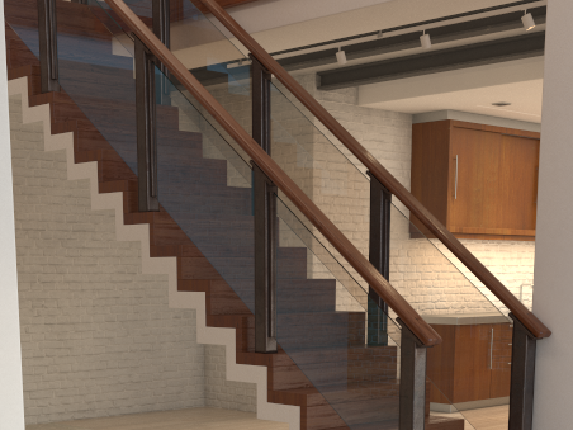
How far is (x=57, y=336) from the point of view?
1010 centimetres

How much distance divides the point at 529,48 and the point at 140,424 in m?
4.45

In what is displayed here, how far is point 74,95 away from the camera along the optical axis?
7240mm

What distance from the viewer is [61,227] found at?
1021 cm

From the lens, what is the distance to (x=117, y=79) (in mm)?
6911

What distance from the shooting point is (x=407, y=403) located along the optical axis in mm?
5148

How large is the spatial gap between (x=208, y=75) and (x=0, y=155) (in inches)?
177

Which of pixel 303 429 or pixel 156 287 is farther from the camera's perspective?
pixel 156 287

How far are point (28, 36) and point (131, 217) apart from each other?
5.29ft

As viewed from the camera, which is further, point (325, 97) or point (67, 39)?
point (325, 97)

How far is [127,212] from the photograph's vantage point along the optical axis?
6.75 m

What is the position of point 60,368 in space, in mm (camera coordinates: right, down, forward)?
(-2068, 1359, 10092)

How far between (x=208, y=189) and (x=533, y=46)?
3.50 m

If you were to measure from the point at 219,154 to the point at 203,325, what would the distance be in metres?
0.91

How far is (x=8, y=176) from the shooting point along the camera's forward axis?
3279mm

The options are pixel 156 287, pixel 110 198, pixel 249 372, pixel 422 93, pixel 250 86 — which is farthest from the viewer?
pixel 156 287

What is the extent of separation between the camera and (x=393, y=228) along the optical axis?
256 inches

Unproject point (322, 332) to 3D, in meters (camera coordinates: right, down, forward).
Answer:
(0.18, 0.58, 5.62)

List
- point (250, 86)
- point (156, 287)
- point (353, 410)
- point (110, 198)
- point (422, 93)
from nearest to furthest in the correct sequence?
1. point (353, 410)
2. point (110, 198)
3. point (250, 86)
4. point (422, 93)
5. point (156, 287)

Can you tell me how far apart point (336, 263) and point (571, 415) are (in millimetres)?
1441

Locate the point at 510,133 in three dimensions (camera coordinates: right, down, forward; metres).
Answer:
(2.20, -0.75, 11.51)

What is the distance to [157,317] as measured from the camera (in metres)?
10.9

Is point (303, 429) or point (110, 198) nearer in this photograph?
point (303, 429)
